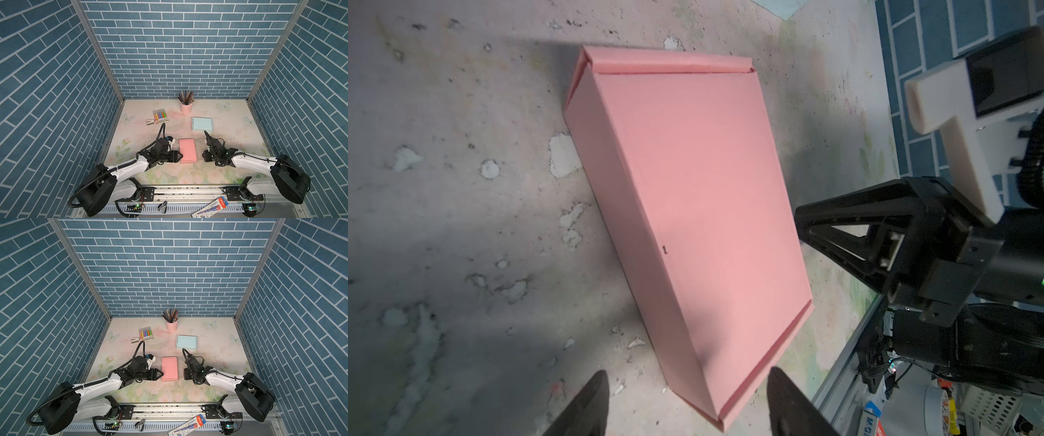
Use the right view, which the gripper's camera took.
[request] Is the gripper going to be short of the pink paper box located at 687,207 even after moving 0.1 metres in the direction it points? Answer in JSON.
[reply] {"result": false}
[request] The pink paper box located at 687,207 is the target. How far do I shift sideways and vertically to align? Report lengths in m. Answer in JSON. Use signs: + is right and up.
[reply] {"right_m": 0.002, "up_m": 0.050}
